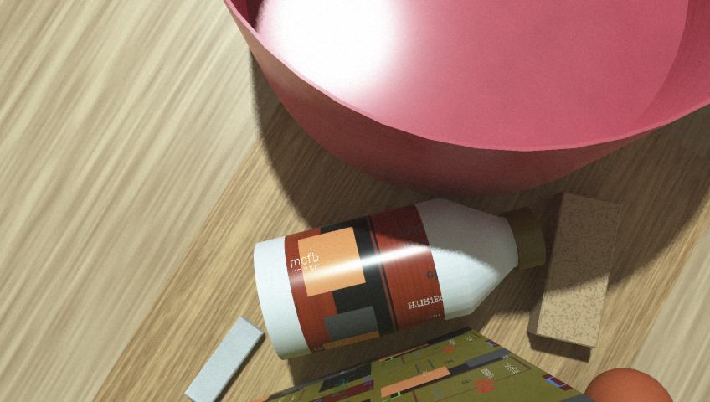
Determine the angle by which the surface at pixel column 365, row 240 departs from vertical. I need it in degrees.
56
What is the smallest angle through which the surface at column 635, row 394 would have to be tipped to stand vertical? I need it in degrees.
53
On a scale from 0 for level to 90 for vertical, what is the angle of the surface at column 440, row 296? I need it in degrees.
34
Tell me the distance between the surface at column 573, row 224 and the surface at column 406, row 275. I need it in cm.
10.1
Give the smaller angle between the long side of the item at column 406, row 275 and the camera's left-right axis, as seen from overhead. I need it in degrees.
14
